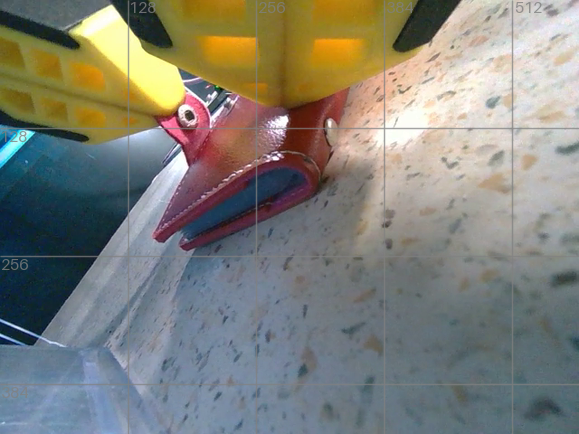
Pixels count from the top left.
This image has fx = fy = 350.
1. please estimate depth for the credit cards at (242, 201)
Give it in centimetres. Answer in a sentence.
The credit cards at (242, 201) appears at a camera distance of 9.5 centimeters.
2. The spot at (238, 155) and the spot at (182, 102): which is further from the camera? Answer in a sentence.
Comparing the spot at (238, 155) with the spot at (182, 102), the object at greater depth is the spot at (182, 102).
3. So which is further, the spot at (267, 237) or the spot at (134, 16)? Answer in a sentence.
Depth comparison of the spot at (267, 237) and the spot at (134, 16): the farther is the spot at (267, 237).
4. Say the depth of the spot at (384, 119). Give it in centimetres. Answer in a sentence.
The distance from the camera to the spot at (384, 119) is 7.6 centimeters.
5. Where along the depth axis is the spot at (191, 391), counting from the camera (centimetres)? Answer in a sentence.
The depth of the spot at (191, 391) is 7.0 centimeters.
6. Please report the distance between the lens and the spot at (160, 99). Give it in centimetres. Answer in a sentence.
The spot at (160, 99) lies at roughly 12.9 centimeters from the camera.
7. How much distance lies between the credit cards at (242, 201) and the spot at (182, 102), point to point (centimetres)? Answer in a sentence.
The segment joining the credit cards at (242, 201) and the spot at (182, 102) has a length of 6.8 centimeters.
